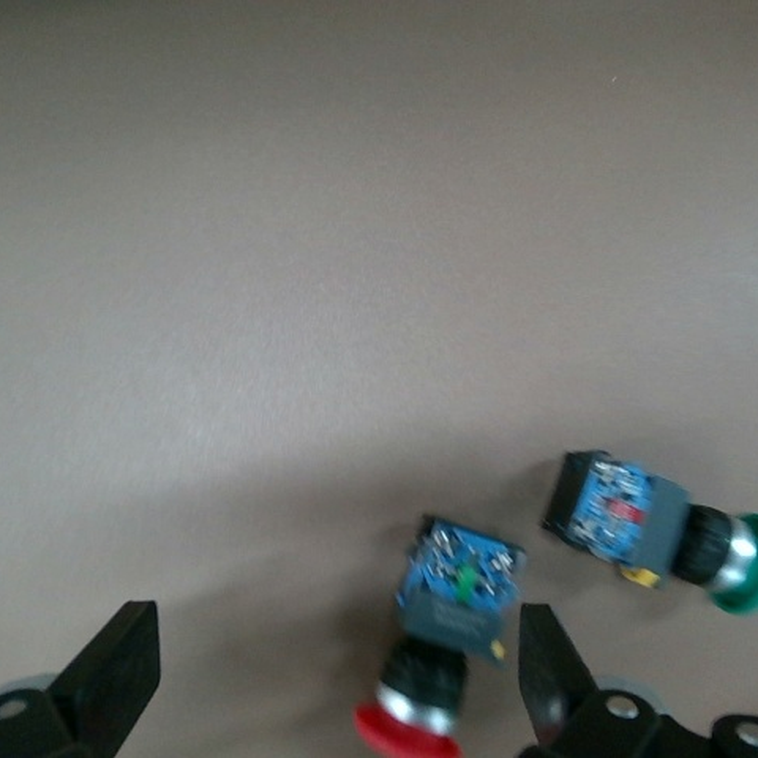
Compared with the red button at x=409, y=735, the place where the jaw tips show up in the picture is higher.
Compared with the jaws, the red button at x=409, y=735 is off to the right.
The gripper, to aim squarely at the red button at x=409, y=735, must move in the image down.
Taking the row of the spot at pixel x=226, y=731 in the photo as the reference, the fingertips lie above it.
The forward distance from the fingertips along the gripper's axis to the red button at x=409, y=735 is 3.8 cm.
